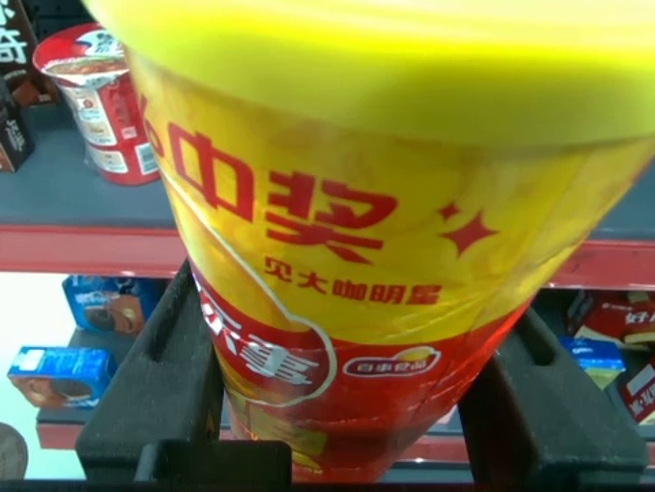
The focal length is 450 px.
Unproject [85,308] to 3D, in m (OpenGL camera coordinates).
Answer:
(-0.378, -0.097, -0.686)

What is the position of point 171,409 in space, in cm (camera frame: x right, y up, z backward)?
(-2.5, -2.6, -7.1)

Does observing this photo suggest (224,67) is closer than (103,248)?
Yes

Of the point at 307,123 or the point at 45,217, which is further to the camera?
the point at 45,217

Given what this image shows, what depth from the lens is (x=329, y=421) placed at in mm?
81

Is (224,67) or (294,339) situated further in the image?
(294,339)

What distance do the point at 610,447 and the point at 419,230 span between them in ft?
0.167

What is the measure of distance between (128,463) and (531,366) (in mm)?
68

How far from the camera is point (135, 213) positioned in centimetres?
34.9

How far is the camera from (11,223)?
0.334 meters

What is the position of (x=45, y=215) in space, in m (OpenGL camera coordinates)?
(-0.221, 0.024, -0.344)

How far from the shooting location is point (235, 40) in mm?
36

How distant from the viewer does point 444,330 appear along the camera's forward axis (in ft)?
0.203

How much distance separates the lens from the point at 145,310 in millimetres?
675

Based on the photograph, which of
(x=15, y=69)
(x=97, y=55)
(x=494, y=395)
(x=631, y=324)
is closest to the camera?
(x=494, y=395)

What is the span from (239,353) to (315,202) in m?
0.037

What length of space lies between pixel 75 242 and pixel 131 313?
377 millimetres

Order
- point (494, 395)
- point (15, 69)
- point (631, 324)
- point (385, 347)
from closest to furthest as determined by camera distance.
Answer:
point (385, 347) < point (494, 395) < point (15, 69) < point (631, 324)

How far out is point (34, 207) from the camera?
1.146 feet

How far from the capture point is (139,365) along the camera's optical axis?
0.078m

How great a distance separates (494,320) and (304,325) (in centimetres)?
2.6

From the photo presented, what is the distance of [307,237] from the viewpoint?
0.050m
